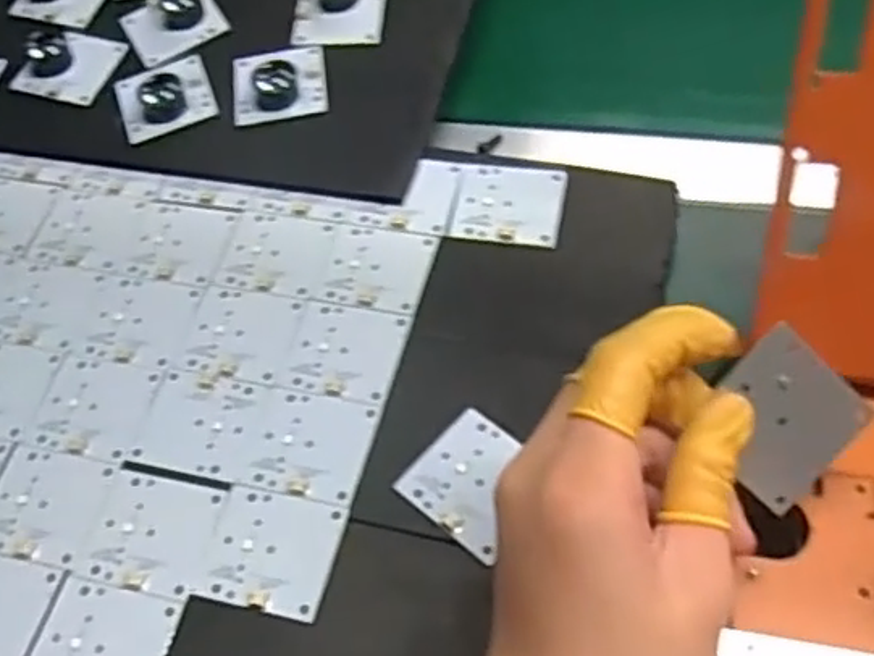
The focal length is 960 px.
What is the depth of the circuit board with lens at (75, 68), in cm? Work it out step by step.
Edges: (24, 44), (120, 65)
True span: about 5.1 cm
Span in pixels = sqrt((120 - 24)^2 + (65 - 44)^2) = 98 px
Distance from the camera = focal length * true span / span in pixels = 960 * 5.1 / 98 = 50.0 cm
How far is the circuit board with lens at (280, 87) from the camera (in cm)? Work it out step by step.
Edges: (232, 93), (326, 78)
True span: about 4.7 cm
Span in pixels = sqrt((326 - 232)^2 + (93 - 78)^2) = 95 px
Distance from the camera = focal length * true span / span in pixels = 960 * 4.7 / 95 = 47.5 cm
